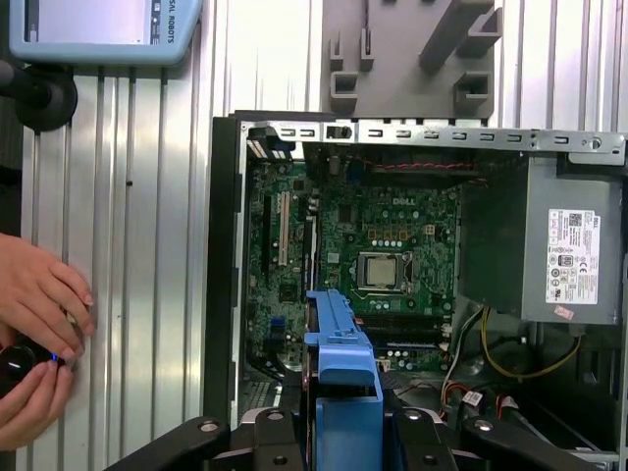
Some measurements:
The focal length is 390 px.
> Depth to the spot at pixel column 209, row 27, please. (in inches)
Roughly 19.0in from the viewpoint.
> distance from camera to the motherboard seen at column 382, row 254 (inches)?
It's 18.2in away.
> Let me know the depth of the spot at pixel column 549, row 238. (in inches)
12.6in or so.
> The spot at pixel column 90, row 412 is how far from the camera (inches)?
19.5in from the camera.
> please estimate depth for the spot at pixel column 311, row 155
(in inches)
16.7in from the camera.
